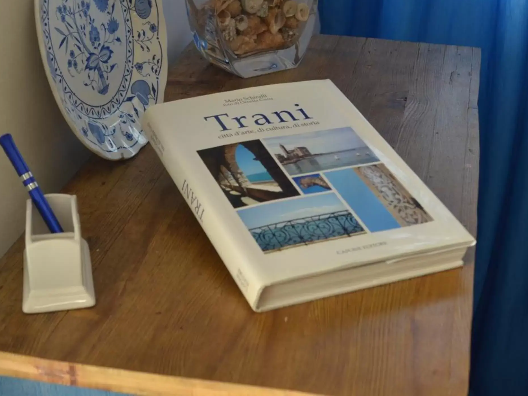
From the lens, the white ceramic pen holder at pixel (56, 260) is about 102.2 centimeters away.
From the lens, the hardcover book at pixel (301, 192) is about 111.4 centimeters away.
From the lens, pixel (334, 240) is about 106.0 centimeters away.
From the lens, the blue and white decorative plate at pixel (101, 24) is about 127.3 centimeters away.
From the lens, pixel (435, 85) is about 148.0 centimeters away.
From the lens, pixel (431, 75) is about 151.7 centimeters away.
